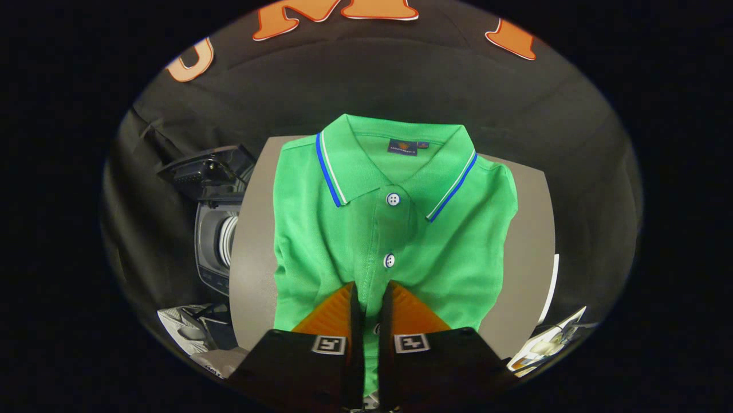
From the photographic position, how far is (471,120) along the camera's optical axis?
0.540 metres

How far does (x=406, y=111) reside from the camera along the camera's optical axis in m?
0.554

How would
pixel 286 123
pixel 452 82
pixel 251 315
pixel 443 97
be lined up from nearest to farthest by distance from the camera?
pixel 251 315, pixel 452 82, pixel 443 97, pixel 286 123

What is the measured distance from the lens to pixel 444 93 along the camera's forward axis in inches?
17.54

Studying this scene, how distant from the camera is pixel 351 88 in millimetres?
464

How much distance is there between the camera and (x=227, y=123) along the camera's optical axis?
606 mm

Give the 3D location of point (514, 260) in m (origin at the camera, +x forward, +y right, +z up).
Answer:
(0.195, 0.196, -0.073)

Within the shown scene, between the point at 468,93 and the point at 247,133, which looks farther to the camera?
the point at 247,133

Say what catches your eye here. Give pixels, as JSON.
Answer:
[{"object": "washing machine", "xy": [215, 229]}]

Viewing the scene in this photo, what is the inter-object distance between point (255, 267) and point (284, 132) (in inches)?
29.86

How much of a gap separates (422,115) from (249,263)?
68.4 centimetres

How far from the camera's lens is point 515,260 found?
19.5 centimetres

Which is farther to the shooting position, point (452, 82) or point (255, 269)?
point (452, 82)

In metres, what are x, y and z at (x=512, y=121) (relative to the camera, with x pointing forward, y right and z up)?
(0.483, 0.546, 0.409)

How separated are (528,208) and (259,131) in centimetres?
102.5

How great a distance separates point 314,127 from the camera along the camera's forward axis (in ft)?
2.209

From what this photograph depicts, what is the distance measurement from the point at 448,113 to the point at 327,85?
42.2cm

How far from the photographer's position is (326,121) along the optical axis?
636 millimetres
